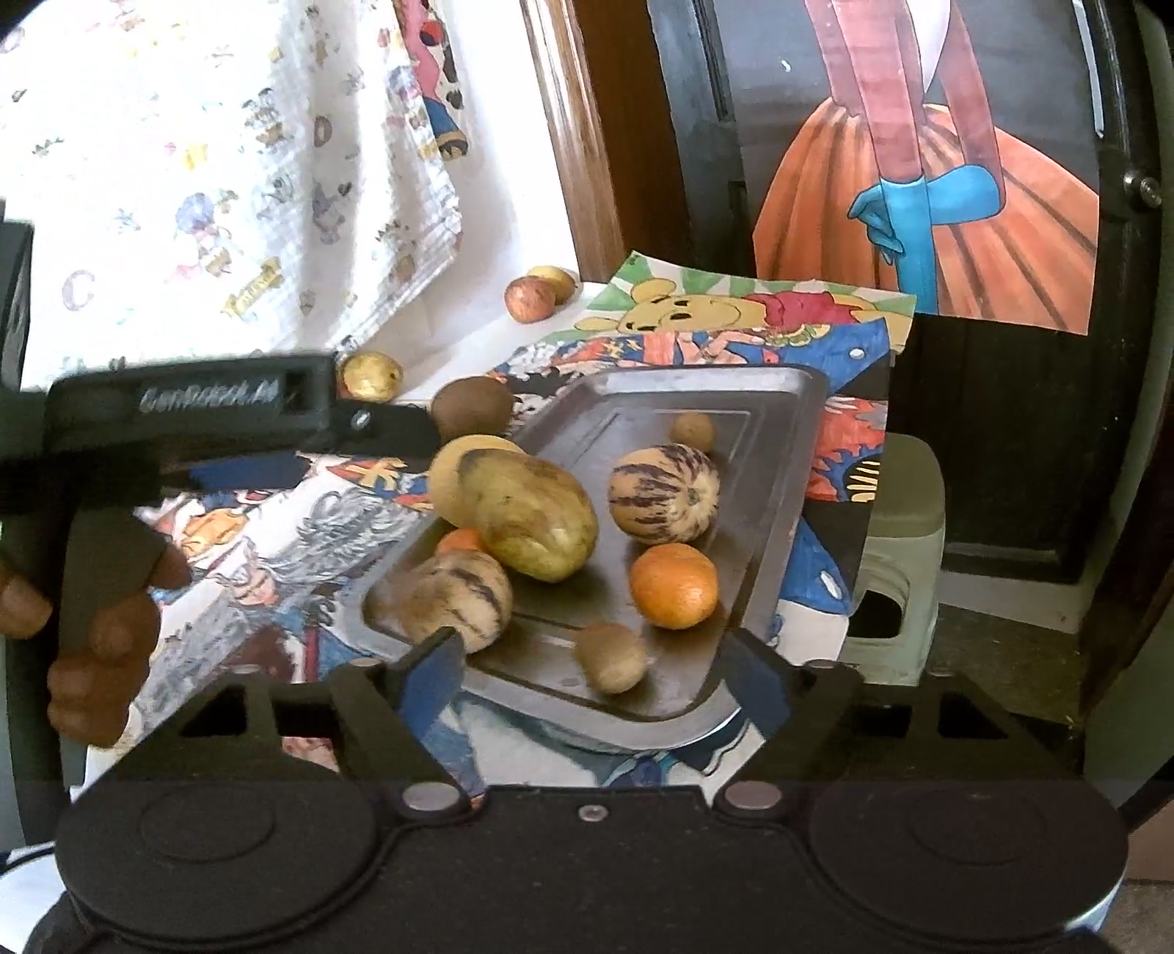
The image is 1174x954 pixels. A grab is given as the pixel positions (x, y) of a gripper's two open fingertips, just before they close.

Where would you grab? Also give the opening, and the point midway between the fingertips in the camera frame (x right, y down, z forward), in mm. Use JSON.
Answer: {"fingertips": [[610, 610], [741, 592]], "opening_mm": 56, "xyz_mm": [35, 40, 228]}

